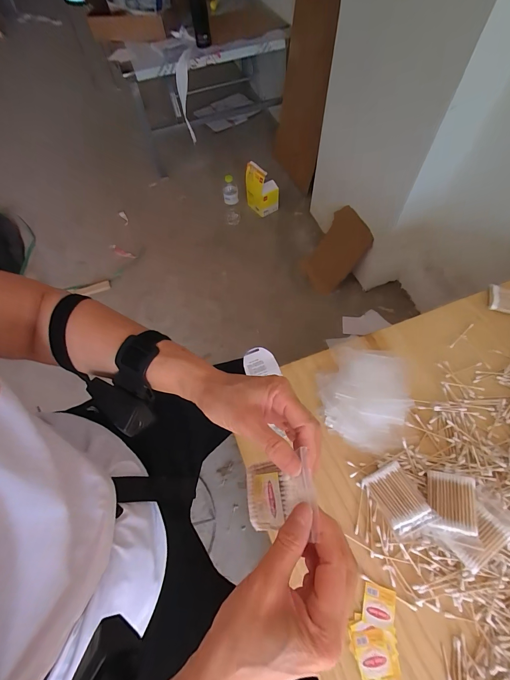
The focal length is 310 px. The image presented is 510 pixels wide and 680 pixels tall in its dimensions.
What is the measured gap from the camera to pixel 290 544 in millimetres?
219

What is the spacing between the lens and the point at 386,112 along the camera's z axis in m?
0.899

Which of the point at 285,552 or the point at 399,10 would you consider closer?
the point at 285,552

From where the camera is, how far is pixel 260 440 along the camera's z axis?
0.837ft

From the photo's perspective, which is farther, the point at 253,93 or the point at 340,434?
the point at 253,93

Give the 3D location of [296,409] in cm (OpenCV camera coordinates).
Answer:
(3.6, 6.0, 27.0)

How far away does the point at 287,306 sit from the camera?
1.190 m

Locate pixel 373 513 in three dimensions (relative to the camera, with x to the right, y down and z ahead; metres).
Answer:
(0.169, 0.247, 0.442)

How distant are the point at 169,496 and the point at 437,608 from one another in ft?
1.215

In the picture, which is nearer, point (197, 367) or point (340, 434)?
point (197, 367)

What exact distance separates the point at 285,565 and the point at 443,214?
1.003 metres

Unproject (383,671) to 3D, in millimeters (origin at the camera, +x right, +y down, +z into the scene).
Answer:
(151, 390, 366)

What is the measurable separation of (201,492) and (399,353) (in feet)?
2.202

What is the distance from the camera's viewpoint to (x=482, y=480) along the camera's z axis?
43.9cm

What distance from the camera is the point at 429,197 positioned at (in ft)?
2.906

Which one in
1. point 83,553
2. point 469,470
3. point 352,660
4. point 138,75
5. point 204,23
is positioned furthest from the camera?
point 138,75

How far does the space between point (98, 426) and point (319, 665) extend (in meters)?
0.370

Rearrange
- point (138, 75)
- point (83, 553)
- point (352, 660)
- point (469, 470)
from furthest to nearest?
point (138, 75)
point (469, 470)
point (352, 660)
point (83, 553)

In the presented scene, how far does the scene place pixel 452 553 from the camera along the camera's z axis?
1.335ft

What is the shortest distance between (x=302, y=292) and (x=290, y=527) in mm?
1028

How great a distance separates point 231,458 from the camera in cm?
94.4

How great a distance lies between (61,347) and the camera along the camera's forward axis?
31.6cm

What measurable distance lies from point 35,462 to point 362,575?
41.6 centimetres
